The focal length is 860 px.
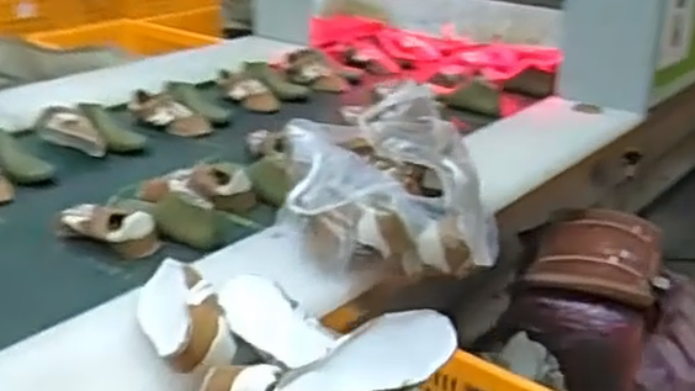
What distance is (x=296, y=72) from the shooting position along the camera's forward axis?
8.062ft

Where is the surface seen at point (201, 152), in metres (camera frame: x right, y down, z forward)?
(-0.318, -0.095, 1.942)

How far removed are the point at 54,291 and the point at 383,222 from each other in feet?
1.987

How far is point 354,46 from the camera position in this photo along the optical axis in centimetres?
266.1

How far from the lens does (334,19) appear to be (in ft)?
8.594

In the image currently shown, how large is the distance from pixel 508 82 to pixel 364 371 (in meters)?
1.711

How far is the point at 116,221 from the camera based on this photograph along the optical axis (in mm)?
1458

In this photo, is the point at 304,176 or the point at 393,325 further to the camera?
the point at 304,176

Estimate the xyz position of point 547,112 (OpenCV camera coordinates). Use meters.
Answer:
(0.484, -0.200, 2.045)

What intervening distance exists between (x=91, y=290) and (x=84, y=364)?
13.12 inches

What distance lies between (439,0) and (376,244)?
1.315 m

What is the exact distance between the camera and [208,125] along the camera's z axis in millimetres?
2081

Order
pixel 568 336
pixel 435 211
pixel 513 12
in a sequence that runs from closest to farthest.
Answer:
pixel 435 211, pixel 568 336, pixel 513 12

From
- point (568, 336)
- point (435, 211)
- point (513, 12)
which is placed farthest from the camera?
point (513, 12)

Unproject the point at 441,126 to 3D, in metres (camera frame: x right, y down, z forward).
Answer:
(0.154, -0.112, 1.392)

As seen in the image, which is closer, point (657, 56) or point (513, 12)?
point (657, 56)

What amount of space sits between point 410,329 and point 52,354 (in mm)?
472

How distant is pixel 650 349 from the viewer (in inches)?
90.82

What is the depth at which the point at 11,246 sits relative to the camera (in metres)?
1.610

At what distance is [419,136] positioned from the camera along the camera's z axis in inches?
53.79

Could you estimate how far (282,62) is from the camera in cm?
253.0

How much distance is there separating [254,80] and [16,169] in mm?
680

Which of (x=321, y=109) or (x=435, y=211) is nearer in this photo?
(x=435, y=211)
